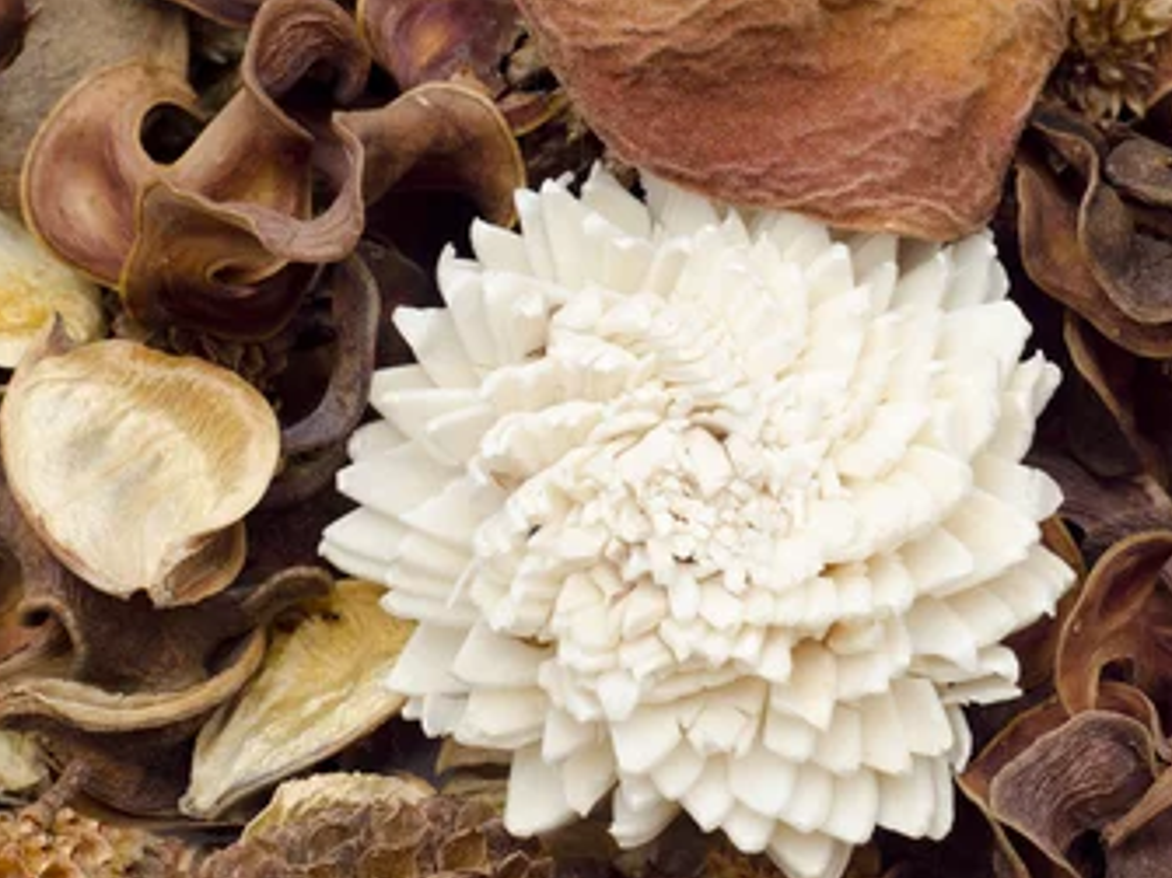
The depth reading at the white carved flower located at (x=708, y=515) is 0.308 metres.
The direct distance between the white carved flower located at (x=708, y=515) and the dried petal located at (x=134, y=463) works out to 0.053 metres.
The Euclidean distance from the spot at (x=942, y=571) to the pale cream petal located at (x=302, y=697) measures 0.062 metres.
